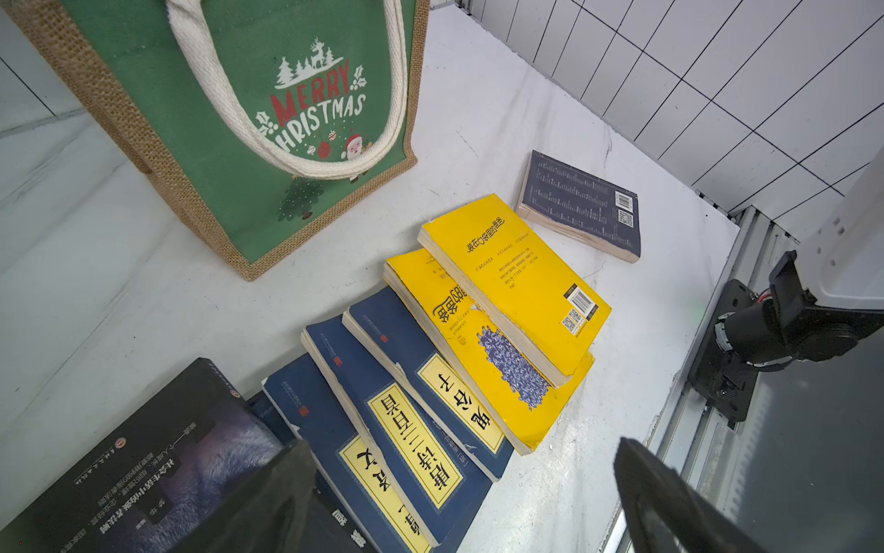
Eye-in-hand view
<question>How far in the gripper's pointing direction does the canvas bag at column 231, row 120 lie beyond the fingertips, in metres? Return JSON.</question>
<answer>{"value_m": 0.129}</answer>
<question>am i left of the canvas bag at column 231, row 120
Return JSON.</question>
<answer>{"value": false}</answer>
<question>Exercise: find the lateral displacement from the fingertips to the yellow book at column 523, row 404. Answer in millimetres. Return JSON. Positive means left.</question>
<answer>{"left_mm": -59}</answer>
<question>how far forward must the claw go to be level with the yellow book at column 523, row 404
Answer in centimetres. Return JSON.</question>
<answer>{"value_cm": 14.0}</answer>
